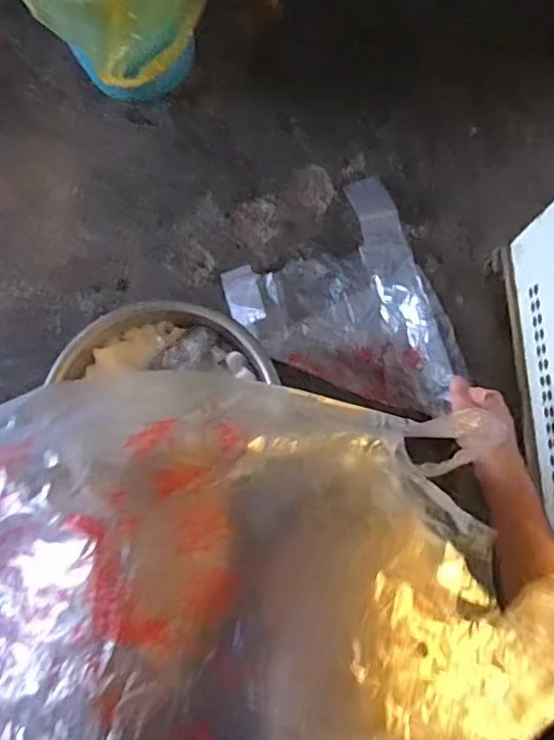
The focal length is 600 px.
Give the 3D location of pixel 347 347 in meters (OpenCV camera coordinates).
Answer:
(0.103, -0.038, 0.881)

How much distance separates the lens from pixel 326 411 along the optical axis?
1.562 feet

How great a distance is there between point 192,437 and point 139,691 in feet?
0.469

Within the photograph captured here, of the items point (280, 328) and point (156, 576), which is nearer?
point (156, 576)

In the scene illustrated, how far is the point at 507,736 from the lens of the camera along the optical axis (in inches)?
14.34

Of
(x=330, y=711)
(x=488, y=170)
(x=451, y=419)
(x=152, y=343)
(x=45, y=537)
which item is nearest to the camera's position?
(x=330, y=711)

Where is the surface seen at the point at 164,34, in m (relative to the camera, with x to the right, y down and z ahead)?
(-0.158, -0.470, 0.779)

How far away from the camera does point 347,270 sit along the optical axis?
0.898 meters

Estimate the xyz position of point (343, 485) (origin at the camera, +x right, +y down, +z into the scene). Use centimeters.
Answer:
(4.4, 7.4, 40.9)

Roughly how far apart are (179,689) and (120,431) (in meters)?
0.157

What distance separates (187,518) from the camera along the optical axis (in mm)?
366

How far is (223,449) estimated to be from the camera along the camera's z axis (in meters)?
0.404

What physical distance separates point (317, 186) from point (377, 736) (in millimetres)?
755

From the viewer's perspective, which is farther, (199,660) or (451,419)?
(451,419)

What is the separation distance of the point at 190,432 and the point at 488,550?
7.73 inches

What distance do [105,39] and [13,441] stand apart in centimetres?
57.3

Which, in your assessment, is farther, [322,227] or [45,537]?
[322,227]

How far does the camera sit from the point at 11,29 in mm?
1048

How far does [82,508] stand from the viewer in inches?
14.78

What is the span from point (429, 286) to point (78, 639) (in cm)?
68.2

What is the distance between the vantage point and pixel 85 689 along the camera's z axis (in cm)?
36.4

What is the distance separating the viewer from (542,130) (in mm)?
905

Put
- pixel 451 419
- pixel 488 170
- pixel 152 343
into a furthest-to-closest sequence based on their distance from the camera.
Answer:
1. pixel 488 170
2. pixel 152 343
3. pixel 451 419
